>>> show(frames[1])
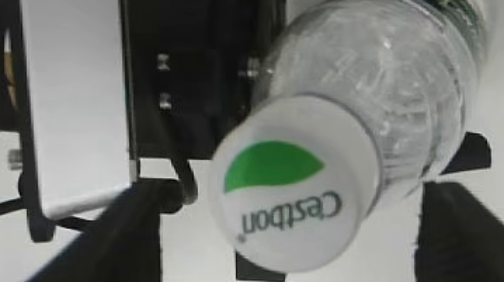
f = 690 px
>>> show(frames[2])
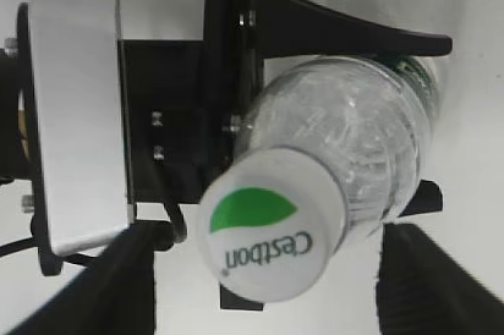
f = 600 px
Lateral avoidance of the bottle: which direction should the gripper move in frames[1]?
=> left
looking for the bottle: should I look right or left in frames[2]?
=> right
